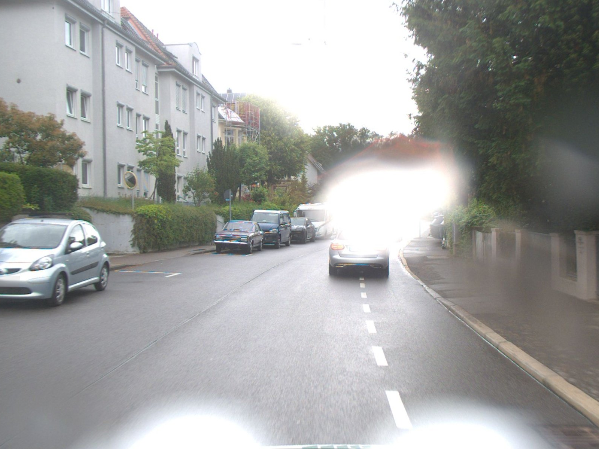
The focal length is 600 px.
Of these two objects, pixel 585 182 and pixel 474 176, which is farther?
pixel 474 176

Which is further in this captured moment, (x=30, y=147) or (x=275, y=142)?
(x=275, y=142)

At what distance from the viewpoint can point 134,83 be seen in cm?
3133

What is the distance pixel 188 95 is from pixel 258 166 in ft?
21.6

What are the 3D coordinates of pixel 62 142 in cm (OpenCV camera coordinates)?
(-756, -250, 1956)

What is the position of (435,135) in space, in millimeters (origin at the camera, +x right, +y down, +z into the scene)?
(2588, -1607, 11377)

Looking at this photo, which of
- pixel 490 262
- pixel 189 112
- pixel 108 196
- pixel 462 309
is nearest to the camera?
pixel 462 309

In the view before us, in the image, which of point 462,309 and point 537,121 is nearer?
point 537,121

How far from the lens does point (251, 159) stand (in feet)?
137

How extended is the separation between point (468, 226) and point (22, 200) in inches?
581

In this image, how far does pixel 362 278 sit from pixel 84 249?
763 cm

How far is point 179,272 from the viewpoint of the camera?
17763 mm

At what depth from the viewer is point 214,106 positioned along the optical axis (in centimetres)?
4667

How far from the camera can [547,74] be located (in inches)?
362

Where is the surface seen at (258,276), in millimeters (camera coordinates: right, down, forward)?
(-1159, 1419, 17384)

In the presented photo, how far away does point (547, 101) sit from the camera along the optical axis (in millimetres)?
9041

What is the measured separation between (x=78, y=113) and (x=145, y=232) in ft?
20.1

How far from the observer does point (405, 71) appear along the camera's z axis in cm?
1093

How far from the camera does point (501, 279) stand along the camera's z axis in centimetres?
1588

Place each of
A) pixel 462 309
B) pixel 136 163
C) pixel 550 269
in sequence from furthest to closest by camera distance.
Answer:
pixel 136 163
pixel 550 269
pixel 462 309

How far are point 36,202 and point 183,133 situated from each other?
2133 cm

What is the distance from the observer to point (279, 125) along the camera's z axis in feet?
209

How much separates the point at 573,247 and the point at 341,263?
20.1ft
